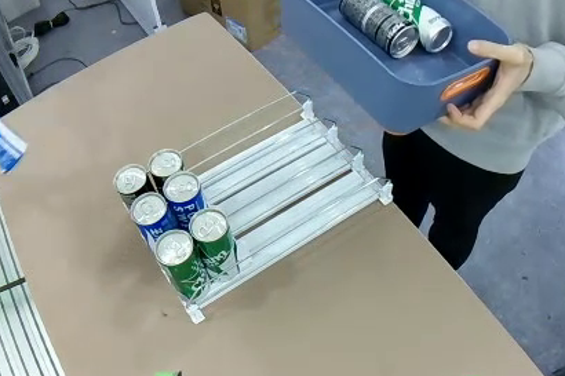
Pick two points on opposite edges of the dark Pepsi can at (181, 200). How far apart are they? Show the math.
Physical span ≈ 4.7 cm
Edge pixels: (169, 207), (200, 192)
Apparent span = √((200 - 169)² + (207 - 192)²) = 34 px
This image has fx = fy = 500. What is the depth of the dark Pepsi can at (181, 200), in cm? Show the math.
Depth = focal length · physical span / apparent span = 500 · 4.7 / 34 = 69.1 cm
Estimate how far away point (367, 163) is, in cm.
194.7
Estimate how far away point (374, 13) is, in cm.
60.9
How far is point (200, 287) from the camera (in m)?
0.71
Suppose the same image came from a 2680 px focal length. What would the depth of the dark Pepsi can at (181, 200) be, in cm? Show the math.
Depth = focal length · physical span / apparent span = 2680 · 4.7 / 34 = 370.5 cm
